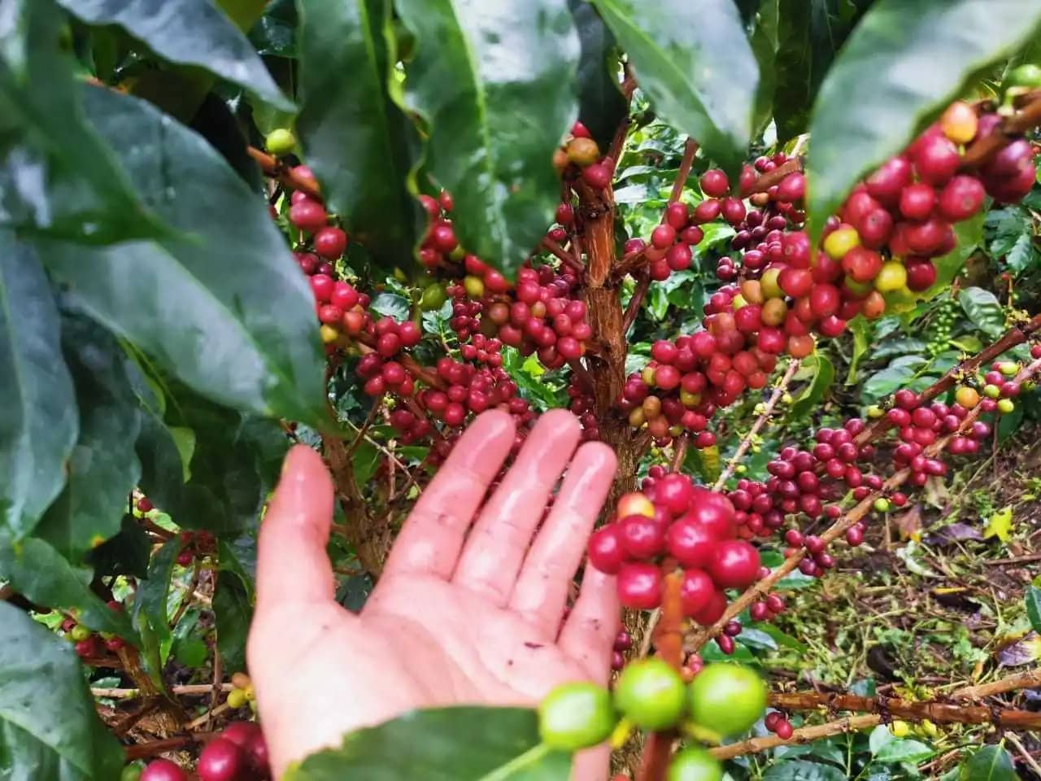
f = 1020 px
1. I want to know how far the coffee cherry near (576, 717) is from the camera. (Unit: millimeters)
197 mm.
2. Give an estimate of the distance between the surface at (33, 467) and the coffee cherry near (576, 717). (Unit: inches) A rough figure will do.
5 in.
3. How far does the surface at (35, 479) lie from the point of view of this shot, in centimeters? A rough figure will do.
22 cm.
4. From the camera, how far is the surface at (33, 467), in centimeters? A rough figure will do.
23 cm.
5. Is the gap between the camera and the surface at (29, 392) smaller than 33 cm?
Yes.
